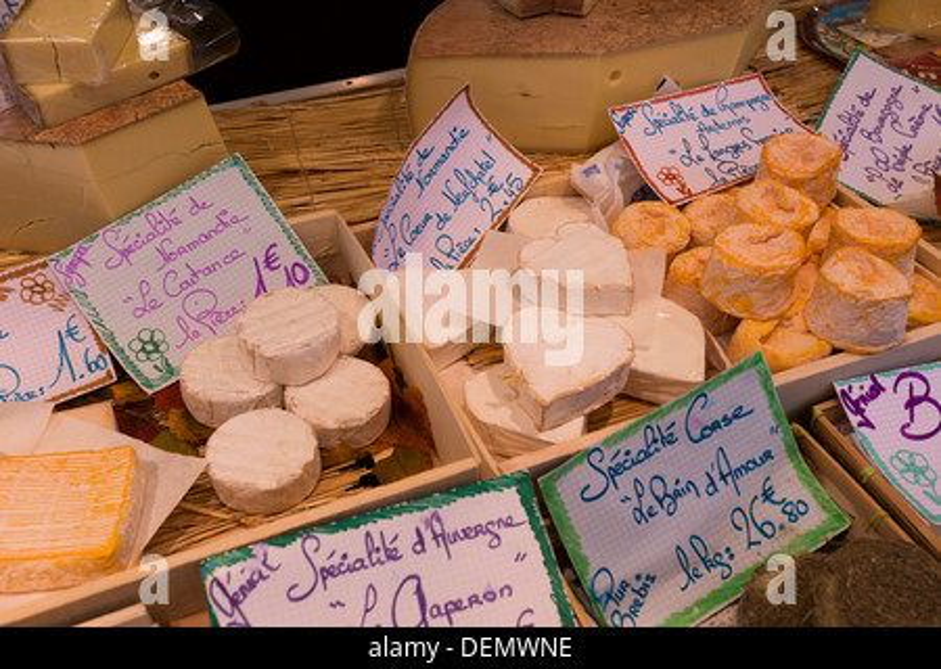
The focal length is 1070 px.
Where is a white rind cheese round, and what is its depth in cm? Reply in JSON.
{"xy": [264, 460], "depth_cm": 65.6}
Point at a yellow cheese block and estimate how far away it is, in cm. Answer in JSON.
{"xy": [111, 88], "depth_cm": 71.7}
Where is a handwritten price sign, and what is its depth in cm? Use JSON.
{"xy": [400, 567], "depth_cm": 57.6}
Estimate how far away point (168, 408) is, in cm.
72.5
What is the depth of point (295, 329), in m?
0.69
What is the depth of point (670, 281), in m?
0.74
